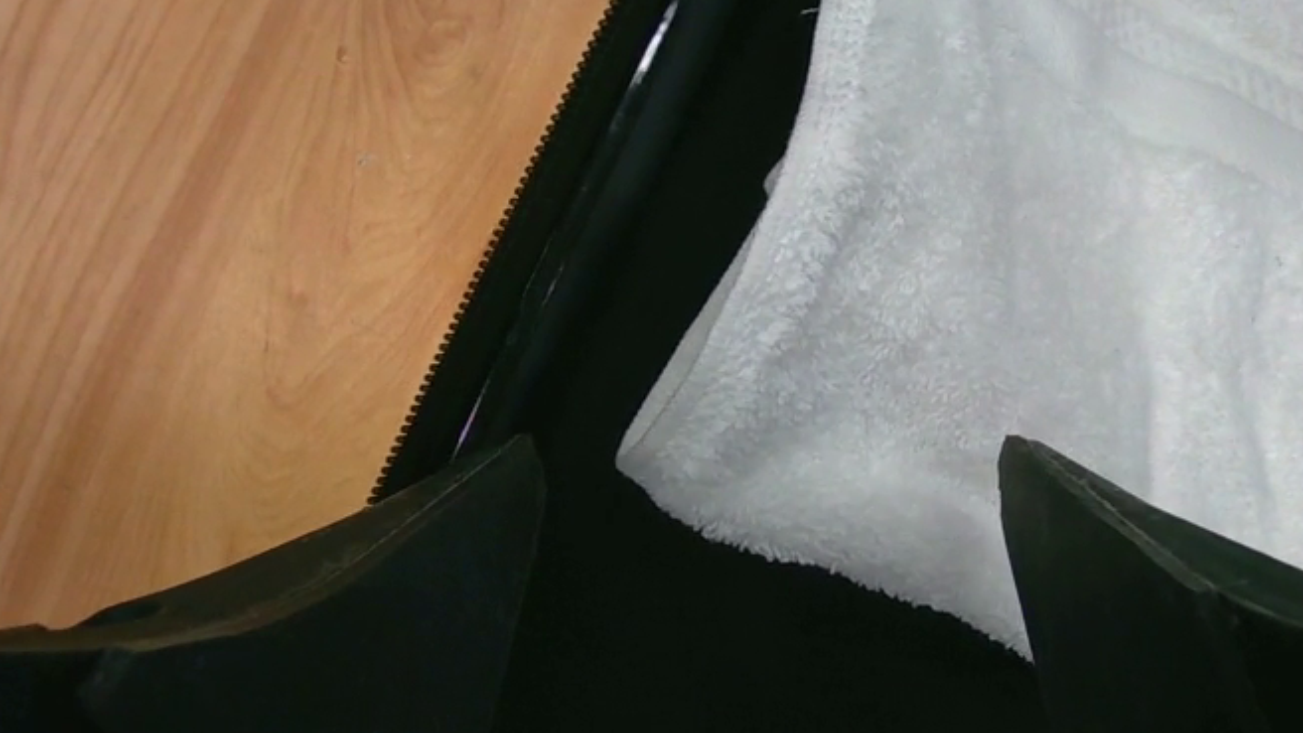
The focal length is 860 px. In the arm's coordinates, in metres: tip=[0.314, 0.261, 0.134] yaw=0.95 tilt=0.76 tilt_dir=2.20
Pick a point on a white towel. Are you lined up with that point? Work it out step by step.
White towel: at (1232, 249)
Going straight down, the gripper lands at: (737, 463)
Gap right in the picture ≈ 0.129 m
Gap up in the picture ≈ 0.034 m
Picture right, in the arm's axes = (cos(yaw), sin(yaw)) = (cos(0.95), sin(0.95)) = (0.582, 0.813)
Picture up, in the arm's axes = (-sin(yaw), cos(yaw)) = (-0.813, 0.582)
Move = gap right × picture right + gap up × picture up = 0.129 × (0.582, 0.813) + 0.034 × (-0.813, 0.582) = (0.047, 0.125) m
New position = tip + move = (0.314, 0.261) + (0.047, 0.125) = (0.361, 0.386) m
Length of the move = √(0.047² + 0.125²) = 0.134 m
Lined up (within 0.02 m)? 0.134 ≥ 0.02, so no
